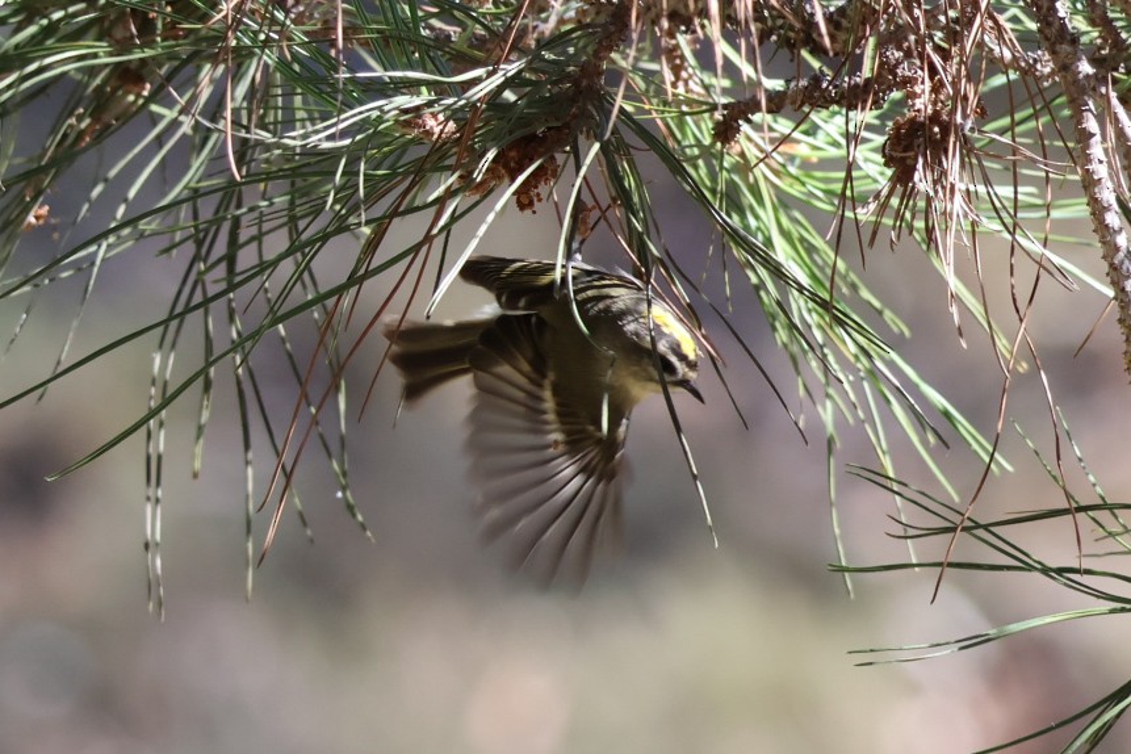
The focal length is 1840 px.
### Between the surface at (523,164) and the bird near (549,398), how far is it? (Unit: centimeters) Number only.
13.8

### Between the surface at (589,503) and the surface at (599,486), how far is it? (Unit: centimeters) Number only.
0.6

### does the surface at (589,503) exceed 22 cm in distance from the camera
Yes

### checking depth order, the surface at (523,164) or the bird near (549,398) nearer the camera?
surface at (523,164)

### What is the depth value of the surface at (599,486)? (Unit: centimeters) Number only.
49.7

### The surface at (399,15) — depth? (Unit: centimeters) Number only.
38.3

